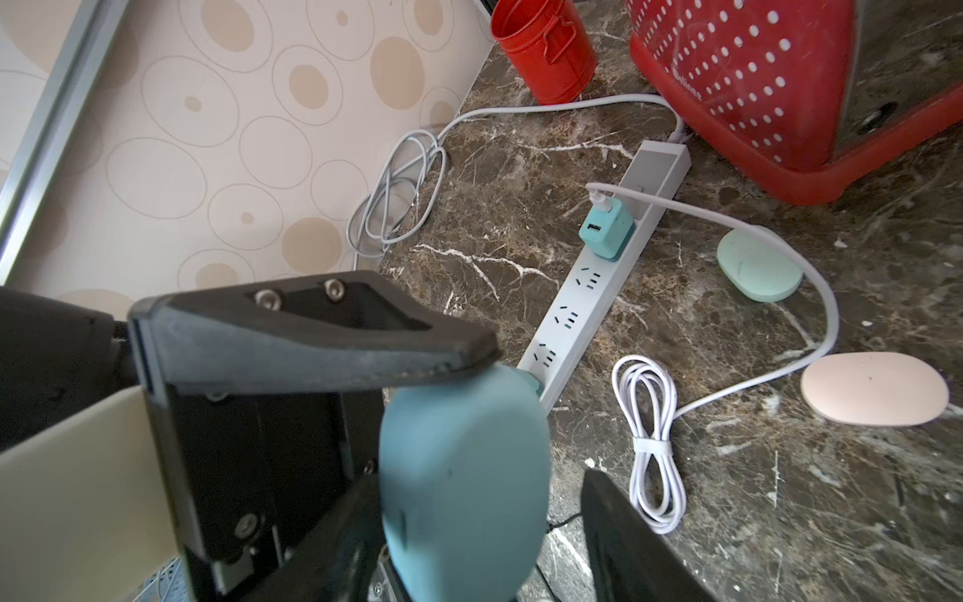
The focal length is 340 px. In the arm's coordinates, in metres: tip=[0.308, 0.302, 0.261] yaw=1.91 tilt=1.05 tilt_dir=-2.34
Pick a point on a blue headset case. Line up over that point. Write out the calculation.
Blue headset case: pixel (464, 479)
Where the gripper would land: (668, 475)
Offset right in the picture ≈ 0.013 m (as if seen from straight overhead; perspective puts the point's pixel left of the landing spot)
Offset up in the picture ≈ 0.003 m
Picture right, in the arm's axes = (cos(yaw), sin(yaw)) = (cos(1.91), sin(1.91)) = (-0.333, 0.943)
Picture up, in the arm's axes = (-sin(yaw), cos(yaw)) = (-0.943, -0.333)
Move = offset right * picture right + offset up * picture up = 0.013 * (-0.333, 0.943) + 0.003 * (-0.943, -0.333) = (-0.007, 0.011) m
Target = tip + move = (0.308, 0.302) + (-0.007, 0.011) = (0.301, 0.313) m
Distance to move = sqrt((-0.007)^2 + 0.011^2) = 0.013 m
Already lined up (within 0.02 m)? 0.013 < 0.02, so yes
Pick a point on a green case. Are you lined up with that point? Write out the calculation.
Green case: pixel (758, 266)
Where the gripper would land: (668, 475)
Offset right in the picture ≈ 0.093 m
Offset up in the picture ≈ 0.136 m
Picture right, in the arm's axes = (cos(yaw), sin(yaw)) = (cos(1.91), sin(1.91)) = (-0.333, 0.943)
Picture up, in the arm's axes = (-sin(yaw), cos(yaw)) = (-0.943, -0.333)
Move = offset right * picture right + offset up * picture up = 0.093 * (-0.333, 0.943) + 0.136 * (-0.943, -0.333) = (-0.159, 0.042) m
Target = tip + move = (0.308, 0.302) + (-0.159, 0.042) = (0.149, 0.344) m
Distance to move = sqrt((-0.159)^2 + 0.042^2) = 0.164 m
Lined up (within 0.02 m)? 0.164 >= 0.02, so no
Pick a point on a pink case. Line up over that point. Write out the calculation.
Pink case: pixel (875, 388)
Where the gripper would land: (668, 475)
Offset right in the picture ≈ 0.127 m
Offset up in the picture ≈ 0.046 m
Picture right, in the arm's axes = (cos(yaw), sin(yaw)) = (cos(1.91), sin(1.91)) = (-0.333, 0.943)
Picture up, in the arm's axes = (-sin(yaw), cos(yaw)) = (-0.943, -0.333)
Move = offset right * picture right + offset up * picture up = 0.127 * (-0.333, 0.943) + 0.046 * (-0.943, -0.333) = (-0.086, 0.104) m
Target = tip + move = (0.308, 0.302) + (-0.086, 0.104) = (0.222, 0.406) m
Distance to move = sqrt((-0.086)^2 + 0.104^2) = 0.135 m
Already lined up (within 0.02 m)? 0.135 >= 0.02, so no
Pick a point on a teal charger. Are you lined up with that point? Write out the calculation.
Teal charger: pixel (607, 230)
Where the gripper would land: (668, 475)
Offset right in the picture ≈ 0.003 m
Offset up in the picture ≈ 0.177 m
Picture right, in the arm's axes = (cos(yaw), sin(yaw)) = (cos(1.91), sin(1.91)) = (-0.333, 0.943)
Picture up, in the arm's axes = (-sin(yaw), cos(yaw)) = (-0.943, -0.333)
Move = offset right * picture right + offset up * picture up = 0.003 * (-0.333, 0.943) + 0.177 * (-0.943, -0.333) = (-0.168, -0.056) m
Target = tip + move = (0.308, 0.302) + (-0.168, -0.056) = (0.140, 0.246) m
Distance to move = sqrt((-0.168)^2 + (-0.056)^2) = 0.177 m
Lined up (within 0.02 m)? 0.177 >= 0.02, so no
